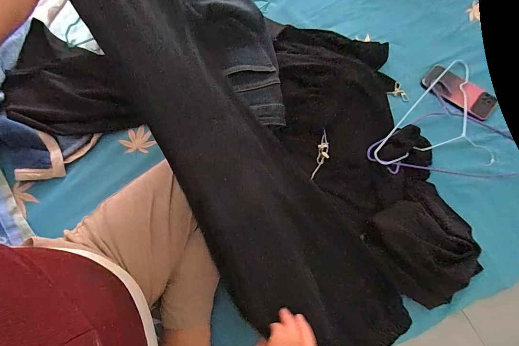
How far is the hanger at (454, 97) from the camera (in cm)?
59.7
